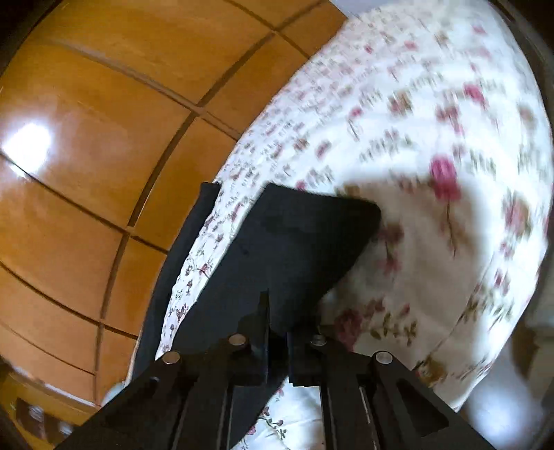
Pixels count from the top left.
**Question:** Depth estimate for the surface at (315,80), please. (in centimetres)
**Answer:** It's roughly 33.8 cm from the lens.

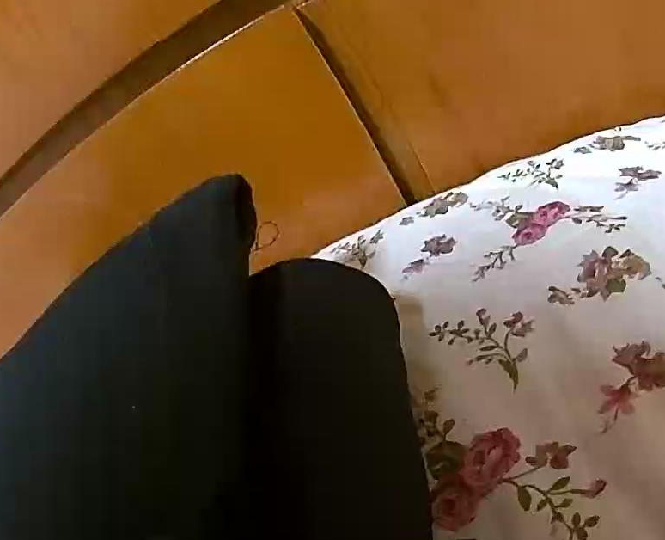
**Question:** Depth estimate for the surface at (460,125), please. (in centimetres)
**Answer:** It's roughly 34.3 cm from the lens.

